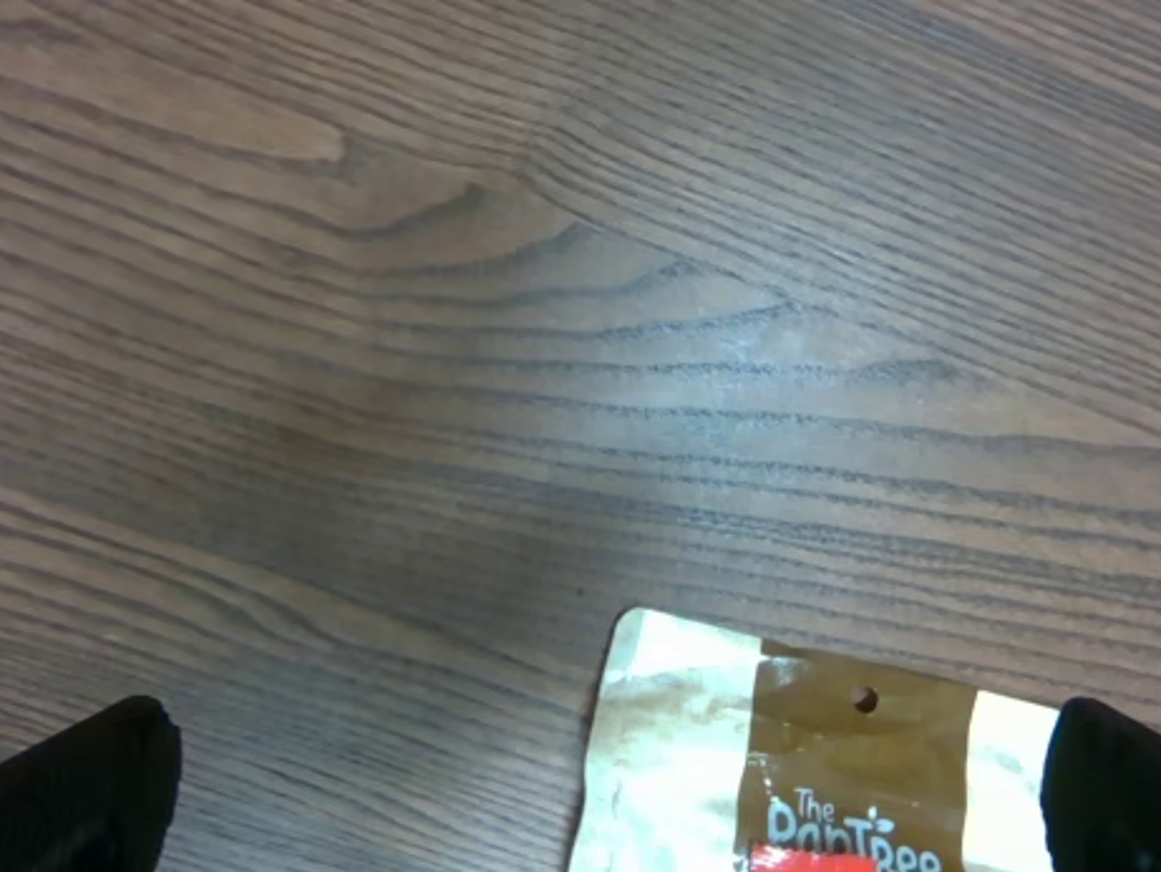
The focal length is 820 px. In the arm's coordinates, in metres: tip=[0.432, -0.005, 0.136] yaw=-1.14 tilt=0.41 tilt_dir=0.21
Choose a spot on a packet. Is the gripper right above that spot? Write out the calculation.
Packet: pixel (774, 744)
Spot straight below the gripper: (551, 541)
Error right in the image ≈ 0.068 m
Error up in the image ≈ -0.061 m
Image right, in the arm's axes = (cos(yaw), sin(yaw)) = (cos(-1.14), sin(-1.14)) = (0.418, -0.909)
Image up, in the arm's axes = (-sin(yaw), cos(yaw)) = (0.909, 0.418)
Move = error right × image right + error up × image up = 0.068 × (0.418, -0.909) + (-0.061) × (0.909, 0.418) = (-0.027, -0.087) m
New position = tip + move = (0.432, -0.005) + (-0.027, -0.087) = (0.405, -0.092) m
Distance to move = √((-0.027)² + (-0.087)²) = 0.091 m
Lined up (within 0.02 m)? 0.091 ≥ 0.02, so no
